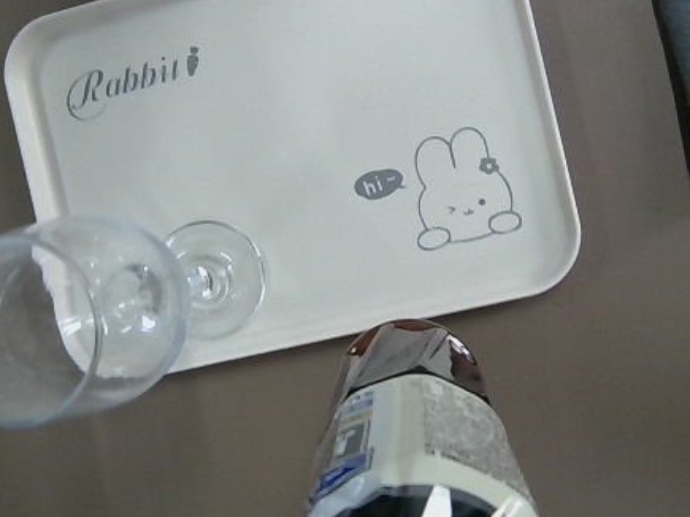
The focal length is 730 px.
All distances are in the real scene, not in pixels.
Prompt: Measure point (248, 181) to point (632, 392), straight line. Reply in plain English.
Response: The distance is about 253 mm.

Prompt: Measure point (540, 61) to point (594, 337), straight line. Reply in plain English.
Response: The distance is about 159 mm.

Prompt: Measure point (616, 5) to point (665, 468), straight line. Reply in plain English.
Response: The distance is about 263 mm.

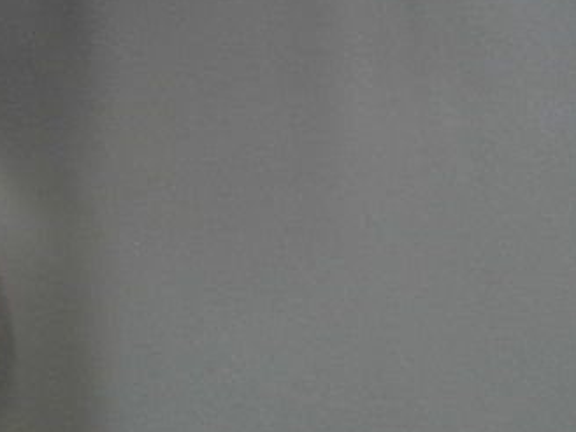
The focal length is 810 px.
Prompt: Measure point (109, 116) to point (250, 292), straight line. Reply in plain English.
Response: The distance is about 104 mm.

Prompt: Measure point (211, 362) to point (413, 158), straight line. Reply in plain English.
Response: The distance is about 133 mm.

Prompt: Measure point (427, 295) to point (86, 67), straight line. Reply in plain English.
Response: The distance is about 190 mm.

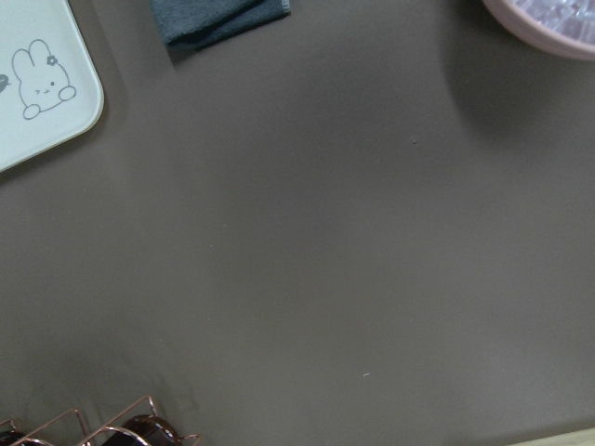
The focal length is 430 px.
Prompt: Measure point (316, 302) to point (453, 316), straight line. Reply in plain English.
Response: The distance is about 118 mm.

Prompt: Measure point (514, 425) to point (140, 319), straight line. Reply in plain English.
Response: The distance is about 349 mm.

Prompt: Measure point (245, 181) to point (458, 330), straight line. Reply in plain English.
Response: The distance is about 225 mm.

